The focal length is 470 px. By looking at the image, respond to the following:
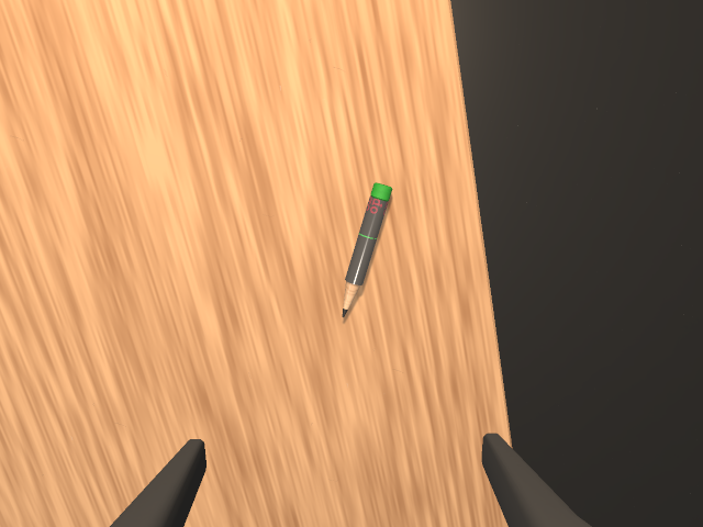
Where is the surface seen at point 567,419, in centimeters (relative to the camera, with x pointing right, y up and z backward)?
(56.4, -40.9, -122.2)

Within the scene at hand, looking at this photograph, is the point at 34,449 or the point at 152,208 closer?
the point at 152,208

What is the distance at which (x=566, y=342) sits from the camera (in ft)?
3.839

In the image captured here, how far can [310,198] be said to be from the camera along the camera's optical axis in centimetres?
33.4

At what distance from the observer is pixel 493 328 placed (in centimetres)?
36.0

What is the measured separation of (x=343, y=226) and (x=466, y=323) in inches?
4.74

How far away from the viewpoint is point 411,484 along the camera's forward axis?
0.391m

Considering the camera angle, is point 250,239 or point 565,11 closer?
point 250,239

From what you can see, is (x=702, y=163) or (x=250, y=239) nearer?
(x=250, y=239)

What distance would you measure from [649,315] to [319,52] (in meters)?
1.169

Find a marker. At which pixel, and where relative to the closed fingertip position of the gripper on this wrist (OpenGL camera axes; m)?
(366,242), offset (0.012, 0.069, -0.194)

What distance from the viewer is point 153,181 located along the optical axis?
329 millimetres

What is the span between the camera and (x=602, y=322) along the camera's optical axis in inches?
45.64

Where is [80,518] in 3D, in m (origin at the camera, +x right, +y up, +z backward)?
(-0.228, -0.215, -0.393)

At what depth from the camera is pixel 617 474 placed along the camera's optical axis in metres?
1.264

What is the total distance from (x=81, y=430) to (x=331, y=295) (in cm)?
23.0

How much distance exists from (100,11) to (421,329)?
31.0 cm

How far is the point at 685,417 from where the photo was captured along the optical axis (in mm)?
1226
